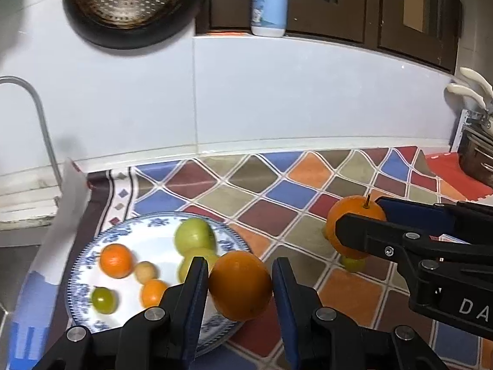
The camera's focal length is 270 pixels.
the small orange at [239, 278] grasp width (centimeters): 2.9
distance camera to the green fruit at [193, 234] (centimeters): 28.7
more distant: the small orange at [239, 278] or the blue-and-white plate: blue-and-white plate
